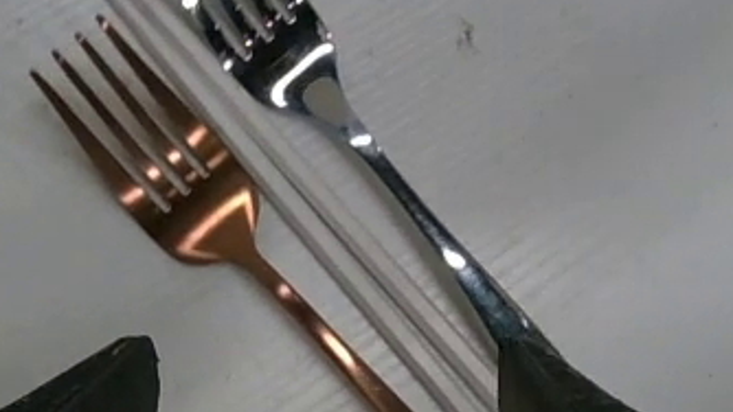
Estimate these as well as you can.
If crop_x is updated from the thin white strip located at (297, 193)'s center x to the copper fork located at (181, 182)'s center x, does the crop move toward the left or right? left
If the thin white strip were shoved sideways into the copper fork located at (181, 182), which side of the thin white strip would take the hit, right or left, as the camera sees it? left
